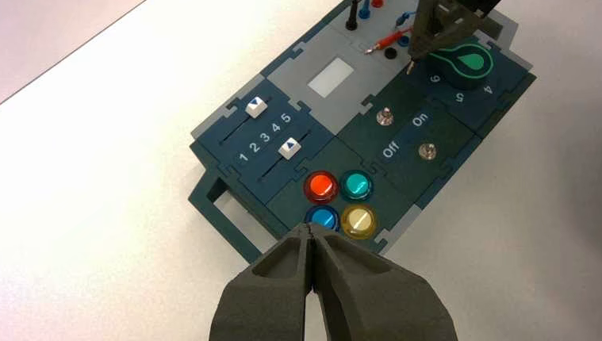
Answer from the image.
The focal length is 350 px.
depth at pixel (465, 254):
39.6 cm
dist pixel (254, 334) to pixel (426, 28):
31.5 cm
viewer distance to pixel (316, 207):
32.1 cm
